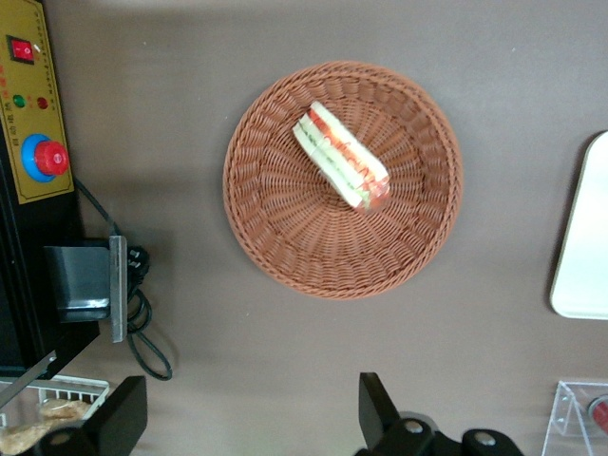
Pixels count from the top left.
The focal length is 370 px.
Depth to point <357, 273>, please. I need it in centimetres. ~50.9 cm
Looking at this photo, what's the depth of point <159, 95>? I need it in centimetres. ~48.7 cm
Looking at this photo, what's the depth of point <40, 213>? I need it in centimetres. ~45.5 cm
What depth does the camera see point <348, 156> at? I need it in centimetres. ~39.3 cm
From where this photo was taken, how far away is point <509, 36>? I need it in centimetres. ~44.7 cm
